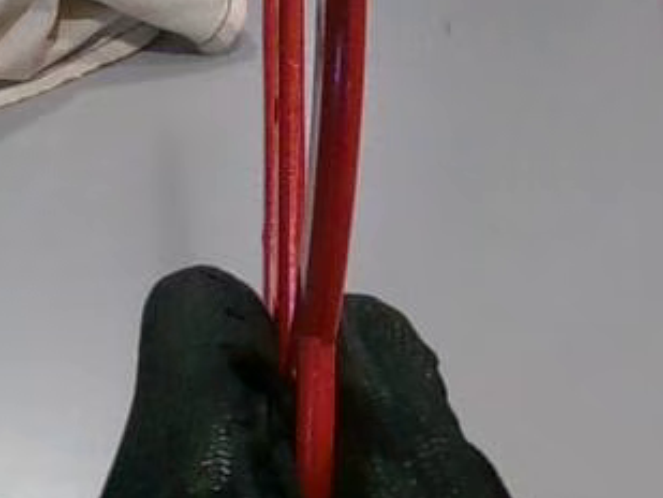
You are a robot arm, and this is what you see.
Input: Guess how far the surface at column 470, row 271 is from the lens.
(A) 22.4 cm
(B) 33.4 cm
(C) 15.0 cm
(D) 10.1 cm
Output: (B) 33.4 cm
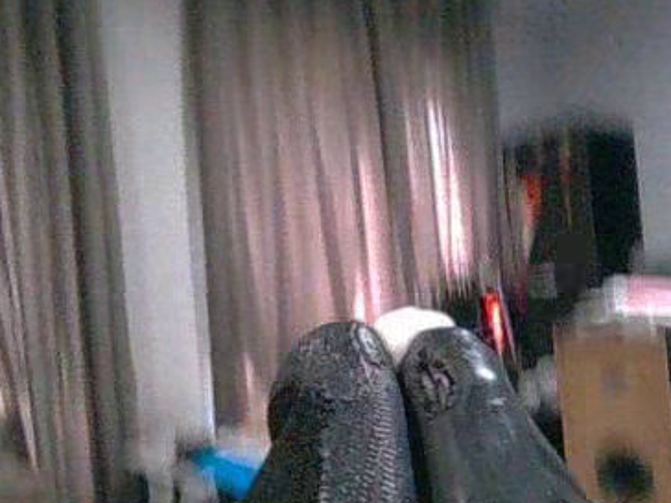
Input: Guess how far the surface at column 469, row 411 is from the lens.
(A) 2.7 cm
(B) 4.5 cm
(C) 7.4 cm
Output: (C) 7.4 cm
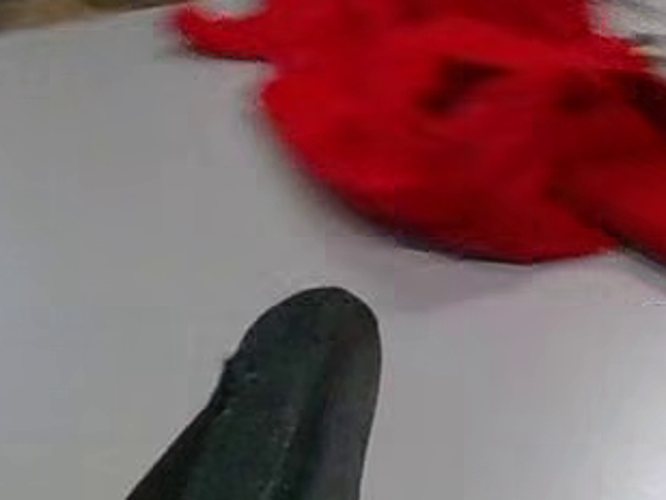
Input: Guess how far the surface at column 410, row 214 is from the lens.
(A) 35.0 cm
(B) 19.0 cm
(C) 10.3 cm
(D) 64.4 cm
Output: (A) 35.0 cm
